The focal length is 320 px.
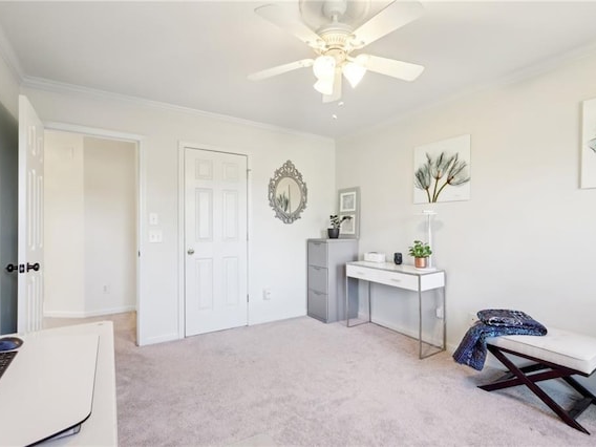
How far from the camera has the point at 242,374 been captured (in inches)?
99.9

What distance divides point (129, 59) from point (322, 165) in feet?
8.28

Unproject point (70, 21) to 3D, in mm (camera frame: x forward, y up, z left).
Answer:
(1907, 1168, 1313)

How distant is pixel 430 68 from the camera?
240 cm

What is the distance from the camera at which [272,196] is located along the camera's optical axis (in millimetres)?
3880

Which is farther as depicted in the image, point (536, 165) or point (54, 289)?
point (54, 289)

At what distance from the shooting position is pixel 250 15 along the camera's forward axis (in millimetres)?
1811

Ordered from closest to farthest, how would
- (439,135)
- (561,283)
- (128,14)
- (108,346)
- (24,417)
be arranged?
(24,417), (108,346), (128,14), (561,283), (439,135)

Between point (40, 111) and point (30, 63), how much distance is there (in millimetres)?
459

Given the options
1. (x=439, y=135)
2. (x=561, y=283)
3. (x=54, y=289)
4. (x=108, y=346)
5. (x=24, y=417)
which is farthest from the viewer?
(x=54, y=289)

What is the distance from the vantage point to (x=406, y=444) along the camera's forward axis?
171 centimetres

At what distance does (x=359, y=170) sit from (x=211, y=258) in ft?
6.68

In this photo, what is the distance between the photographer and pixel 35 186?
2.29 metres

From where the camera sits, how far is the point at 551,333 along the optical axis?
2083 millimetres

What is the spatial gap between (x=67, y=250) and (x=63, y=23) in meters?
3.05

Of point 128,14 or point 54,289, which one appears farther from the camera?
point 54,289

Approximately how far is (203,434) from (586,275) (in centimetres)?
259

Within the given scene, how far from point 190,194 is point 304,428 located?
7.91 ft

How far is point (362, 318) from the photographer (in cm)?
392

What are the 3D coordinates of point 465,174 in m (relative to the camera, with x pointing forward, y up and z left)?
(2.82, 0.43, -1.47)

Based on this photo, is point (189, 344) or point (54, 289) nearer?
point (189, 344)

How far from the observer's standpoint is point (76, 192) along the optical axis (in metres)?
4.17

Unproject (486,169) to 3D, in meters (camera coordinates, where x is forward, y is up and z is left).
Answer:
(2.67, 0.45, -1.57)
